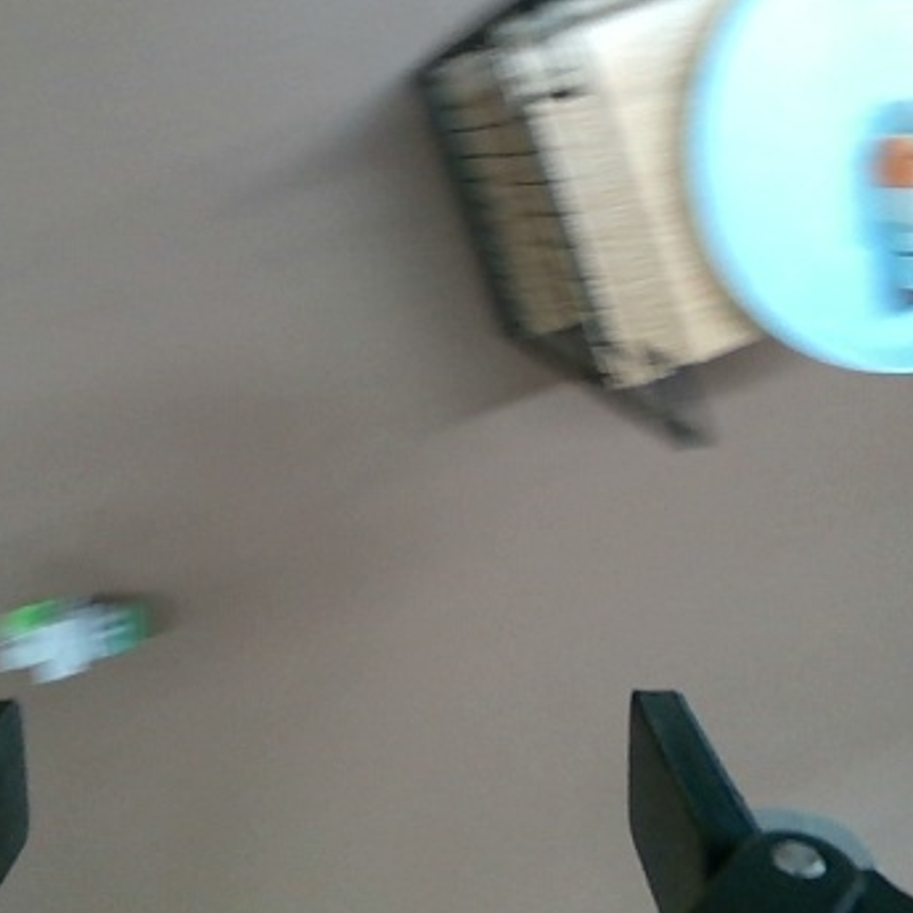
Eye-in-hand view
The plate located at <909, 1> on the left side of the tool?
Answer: no
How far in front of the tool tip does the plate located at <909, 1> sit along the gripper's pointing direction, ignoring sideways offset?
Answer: Approximately 25.6 cm.
